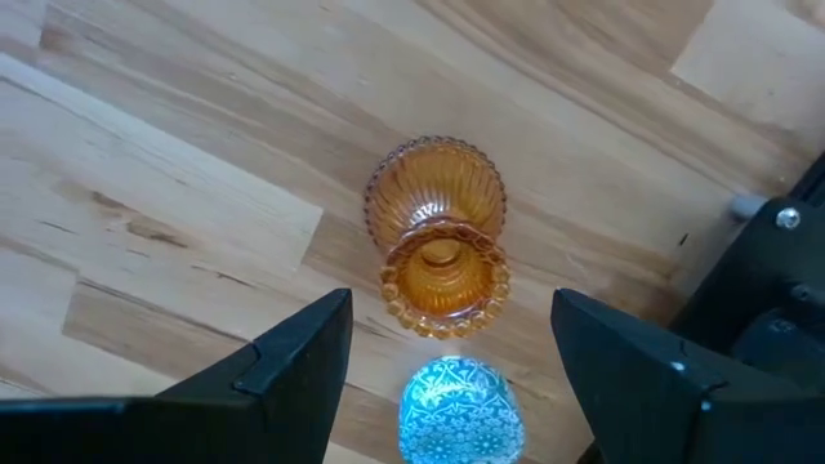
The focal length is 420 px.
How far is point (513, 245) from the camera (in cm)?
21.7
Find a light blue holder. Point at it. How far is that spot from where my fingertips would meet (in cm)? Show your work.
Where the fingertips would meet: at (459, 304), depth ≈ 10.9 cm
Light blue holder: at (459, 418), depth ≈ 19.9 cm
Forward = object depth − fingertip depth = 19.9 − 10.9 = 9.0 cm
Right of the fingertips ≈ 0.9 cm
Down from the fingertips ≈ 7.0 cm
Distance = √(forward² + right² + down²) = √(9.0² + 0.9² + 7.0²) = 11.4 cm
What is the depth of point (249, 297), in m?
0.225
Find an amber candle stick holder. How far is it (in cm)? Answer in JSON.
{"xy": [436, 199], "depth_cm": 15.9}
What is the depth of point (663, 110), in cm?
19.6
